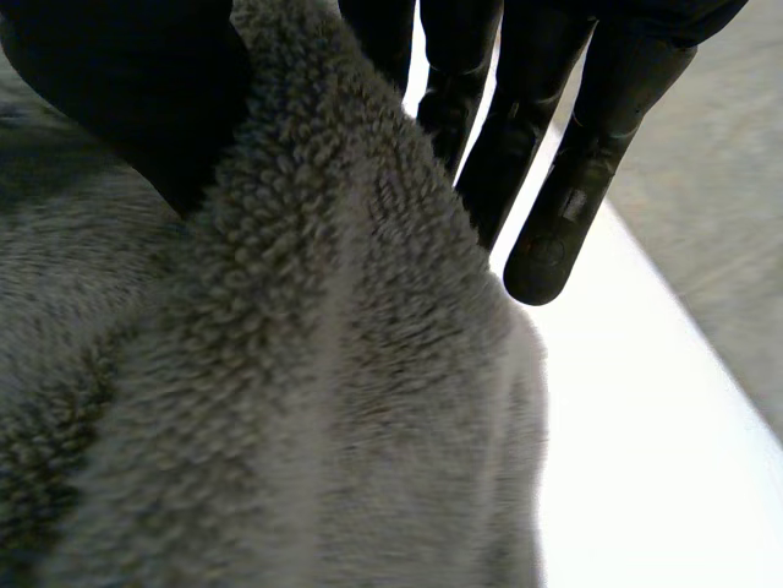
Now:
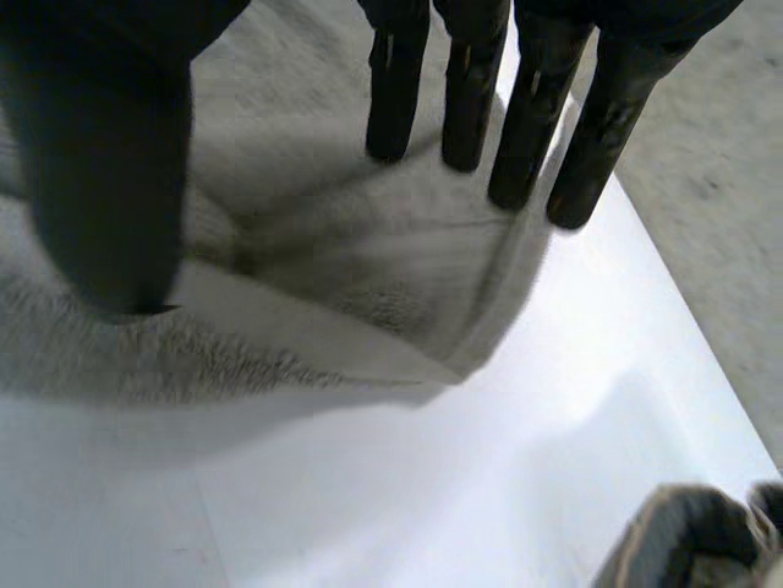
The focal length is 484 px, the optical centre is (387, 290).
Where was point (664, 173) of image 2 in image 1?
out of view
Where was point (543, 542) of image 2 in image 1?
out of view
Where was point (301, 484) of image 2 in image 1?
out of view
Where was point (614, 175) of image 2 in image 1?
[765, 427]
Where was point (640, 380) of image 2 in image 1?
out of view
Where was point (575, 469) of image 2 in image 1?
out of view
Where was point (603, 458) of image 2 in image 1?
out of view
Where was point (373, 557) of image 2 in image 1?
out of view
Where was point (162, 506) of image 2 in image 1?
out of view
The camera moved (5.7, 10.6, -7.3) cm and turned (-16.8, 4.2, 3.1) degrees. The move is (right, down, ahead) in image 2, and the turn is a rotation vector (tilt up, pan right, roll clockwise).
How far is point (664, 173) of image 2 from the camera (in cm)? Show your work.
Match in image 1: out of view, so can't triangulate
Depth by eye ≈ 52.8 cm
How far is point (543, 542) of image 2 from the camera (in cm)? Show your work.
Match in image 1: out of view, so can't triangulate
Depth by eye ≈ 24.2 cm
